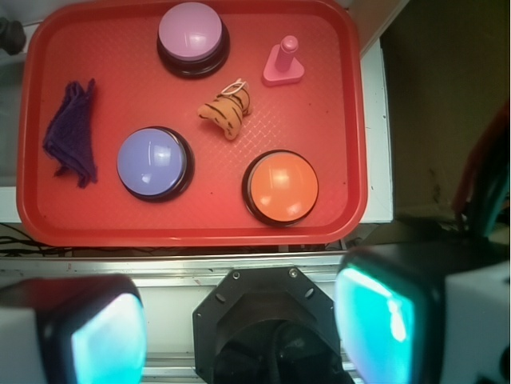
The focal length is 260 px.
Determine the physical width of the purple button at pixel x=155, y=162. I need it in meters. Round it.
Approx. 0.07m

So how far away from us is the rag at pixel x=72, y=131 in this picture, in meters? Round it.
Approx. 0.28m

